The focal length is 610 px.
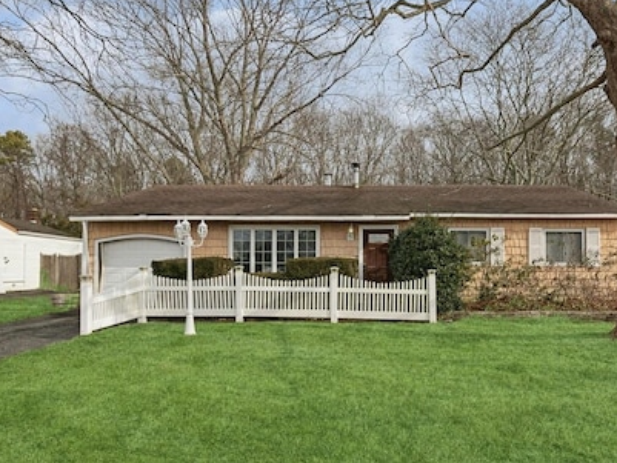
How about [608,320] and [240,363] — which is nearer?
[240,363]

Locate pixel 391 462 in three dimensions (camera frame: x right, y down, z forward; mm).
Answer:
(638, 1771, 4619)

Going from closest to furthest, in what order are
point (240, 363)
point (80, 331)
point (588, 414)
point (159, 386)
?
1. point (588, 414)
2. point (159, 386)
3. point (240, 363)
4. point (80, 331)

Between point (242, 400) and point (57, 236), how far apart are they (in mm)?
29003

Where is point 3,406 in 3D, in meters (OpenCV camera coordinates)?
(-2.97, 1.73, 6.27)

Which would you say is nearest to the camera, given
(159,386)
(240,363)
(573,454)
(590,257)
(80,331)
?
(573,454)

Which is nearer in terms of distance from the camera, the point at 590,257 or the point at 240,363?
the point at 240,363

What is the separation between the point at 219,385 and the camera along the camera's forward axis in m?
6.99

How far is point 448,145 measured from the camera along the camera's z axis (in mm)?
35475

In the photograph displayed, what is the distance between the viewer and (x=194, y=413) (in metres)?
5.92

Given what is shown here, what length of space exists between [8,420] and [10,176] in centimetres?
4407

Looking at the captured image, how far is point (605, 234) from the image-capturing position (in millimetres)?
16052

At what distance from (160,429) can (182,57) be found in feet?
83.4

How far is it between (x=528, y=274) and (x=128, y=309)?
938 cm

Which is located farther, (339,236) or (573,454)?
(339,236)

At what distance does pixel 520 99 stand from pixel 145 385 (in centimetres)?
2791

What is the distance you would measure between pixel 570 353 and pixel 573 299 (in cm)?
652

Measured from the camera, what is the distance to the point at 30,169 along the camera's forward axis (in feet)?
150

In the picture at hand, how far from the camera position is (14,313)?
1711 centimetres

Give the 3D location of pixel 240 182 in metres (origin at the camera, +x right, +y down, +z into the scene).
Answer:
(-3.25, -2.38, 30.45)

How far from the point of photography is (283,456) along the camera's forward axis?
4799 mm

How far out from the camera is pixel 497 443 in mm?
4958

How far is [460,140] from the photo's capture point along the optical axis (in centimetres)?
3277
